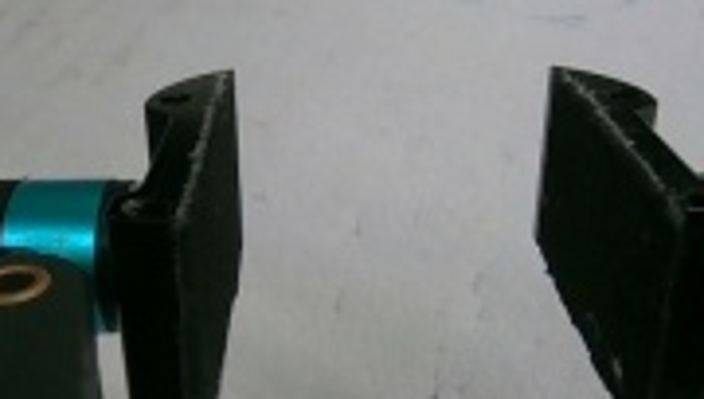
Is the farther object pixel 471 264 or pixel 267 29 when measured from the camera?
pixel 267 29

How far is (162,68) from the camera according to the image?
0.220 metres

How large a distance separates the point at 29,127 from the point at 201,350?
0.468ft

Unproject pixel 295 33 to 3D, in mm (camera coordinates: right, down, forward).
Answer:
(-15, -44, 224)

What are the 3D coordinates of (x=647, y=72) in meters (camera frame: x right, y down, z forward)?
(0.071, -0.031, 0.206)

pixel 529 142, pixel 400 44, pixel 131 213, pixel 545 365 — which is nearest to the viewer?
pixel 131 213

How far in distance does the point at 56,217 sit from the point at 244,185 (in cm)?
10.6

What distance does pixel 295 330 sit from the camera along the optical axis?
0.170m

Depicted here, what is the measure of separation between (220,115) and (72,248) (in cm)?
2.9

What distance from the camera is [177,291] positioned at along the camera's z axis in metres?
0.083

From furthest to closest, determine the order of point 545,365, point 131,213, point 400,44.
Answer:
point 400,44 > point 545,365 > point 131,213

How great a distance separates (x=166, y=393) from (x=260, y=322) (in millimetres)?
85

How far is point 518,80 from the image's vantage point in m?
0.207

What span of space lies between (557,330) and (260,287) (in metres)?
0.060

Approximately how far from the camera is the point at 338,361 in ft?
0.542

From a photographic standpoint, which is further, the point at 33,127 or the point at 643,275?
the point at 33,127

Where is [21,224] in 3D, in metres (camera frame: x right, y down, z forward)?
(-0.034, 0.003, 0.087)

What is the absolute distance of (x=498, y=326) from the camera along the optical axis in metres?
0.167

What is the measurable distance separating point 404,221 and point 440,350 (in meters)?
0.032

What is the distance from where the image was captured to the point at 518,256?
17.7 cm

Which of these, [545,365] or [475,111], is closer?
[545,365]

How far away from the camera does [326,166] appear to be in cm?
19.5

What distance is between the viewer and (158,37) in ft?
0.748
